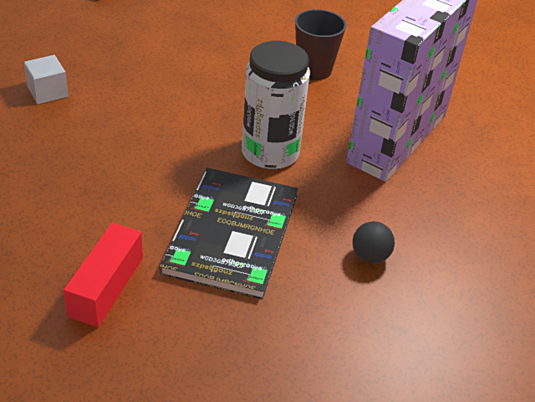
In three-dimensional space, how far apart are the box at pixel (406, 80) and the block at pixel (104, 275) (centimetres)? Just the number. 40.4
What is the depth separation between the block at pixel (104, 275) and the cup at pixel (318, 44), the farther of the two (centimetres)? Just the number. 30.3
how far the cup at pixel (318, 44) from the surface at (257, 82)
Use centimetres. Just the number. 21.9
